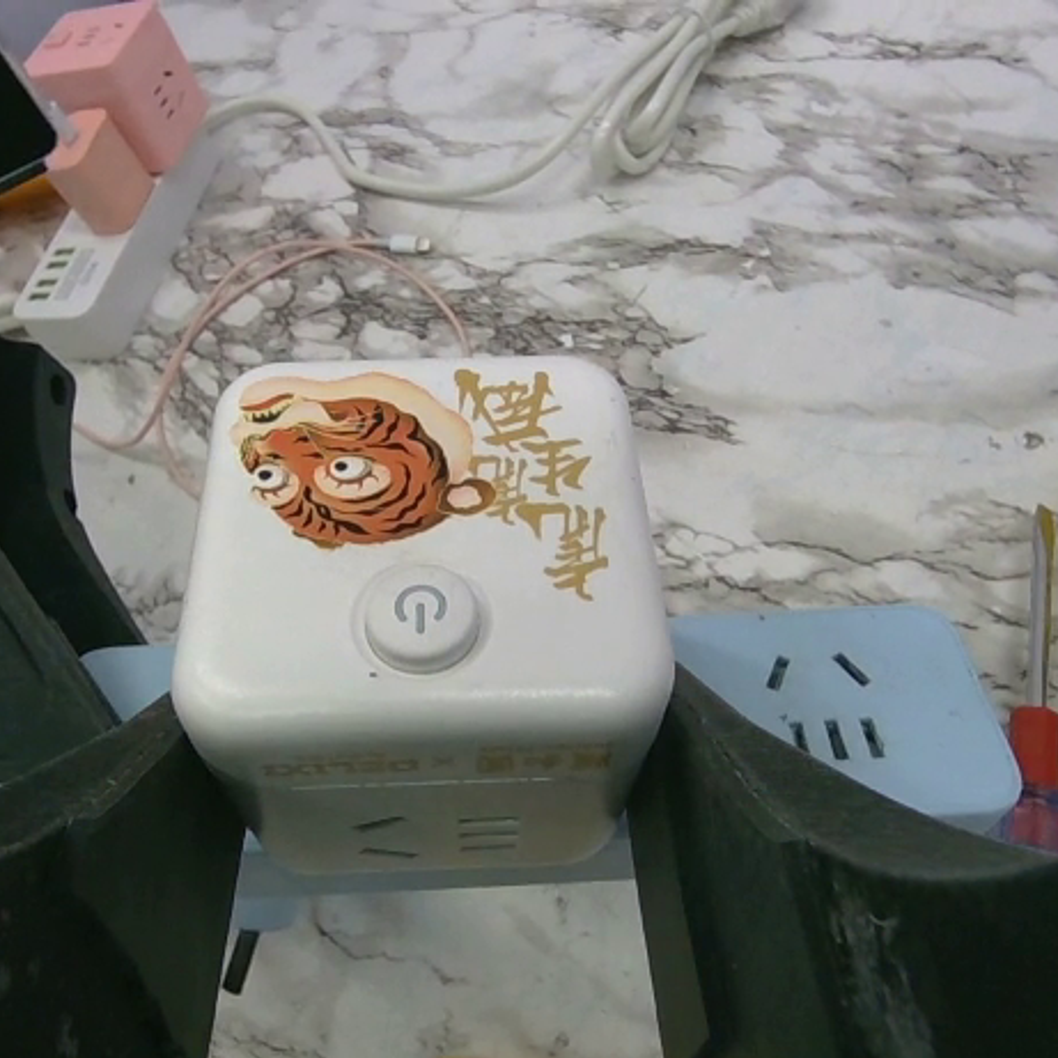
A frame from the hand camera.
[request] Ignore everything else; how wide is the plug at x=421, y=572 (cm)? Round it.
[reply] Approx. 5 cm.
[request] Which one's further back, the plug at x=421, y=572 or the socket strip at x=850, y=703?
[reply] The socket strip.
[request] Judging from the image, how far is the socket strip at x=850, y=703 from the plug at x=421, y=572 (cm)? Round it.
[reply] Approx. 9 cm.
